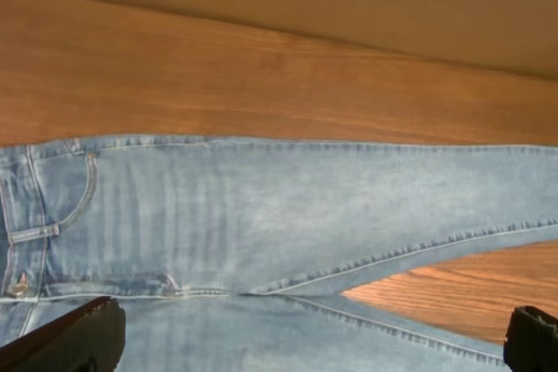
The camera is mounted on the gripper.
Question: Does aligning the hand with the denim near (219, 229) involve moving right?
Answer: No.

Question: Tell me whether the jaws would still fall short of the denim near (219, 229) once pushed 0.88 m along their axis.
Answer: No.

